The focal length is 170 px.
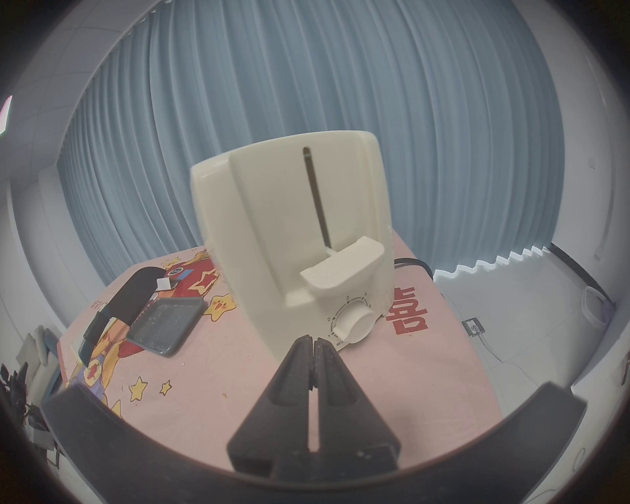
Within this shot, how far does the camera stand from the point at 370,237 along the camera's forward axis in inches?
4.52

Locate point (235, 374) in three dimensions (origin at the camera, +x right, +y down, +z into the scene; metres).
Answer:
(-0.077, 0.120, 0.135)

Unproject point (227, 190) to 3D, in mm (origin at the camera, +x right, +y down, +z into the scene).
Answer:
(-36, -26, 64)

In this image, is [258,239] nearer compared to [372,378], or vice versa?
[258,239]

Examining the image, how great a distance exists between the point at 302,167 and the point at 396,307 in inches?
6.35

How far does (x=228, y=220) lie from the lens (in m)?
0.069

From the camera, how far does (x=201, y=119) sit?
70.9cm

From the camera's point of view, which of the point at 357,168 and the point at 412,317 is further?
the point at 412,317

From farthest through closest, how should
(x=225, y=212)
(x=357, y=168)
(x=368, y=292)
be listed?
(x=368, y=292)
(x=357, y=168)
(x=225, y=212)

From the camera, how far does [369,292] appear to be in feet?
0.410

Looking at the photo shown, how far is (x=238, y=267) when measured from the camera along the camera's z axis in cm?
7.8

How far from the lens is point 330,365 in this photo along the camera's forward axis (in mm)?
67

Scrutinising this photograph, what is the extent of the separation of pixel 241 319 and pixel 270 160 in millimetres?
197

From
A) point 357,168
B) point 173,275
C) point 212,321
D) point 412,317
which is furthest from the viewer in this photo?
point 173,275

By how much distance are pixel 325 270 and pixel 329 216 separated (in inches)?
1.20

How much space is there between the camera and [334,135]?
0.270ft

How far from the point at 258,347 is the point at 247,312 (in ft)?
0.333

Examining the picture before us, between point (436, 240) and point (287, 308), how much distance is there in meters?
1.220

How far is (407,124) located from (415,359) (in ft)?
3.300

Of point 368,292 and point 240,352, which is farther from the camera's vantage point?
point 240,352

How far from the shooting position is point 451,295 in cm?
94.8

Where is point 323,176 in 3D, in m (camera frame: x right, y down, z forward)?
(0.004, -0.039, 0.084)

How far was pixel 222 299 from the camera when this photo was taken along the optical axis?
24.1cm
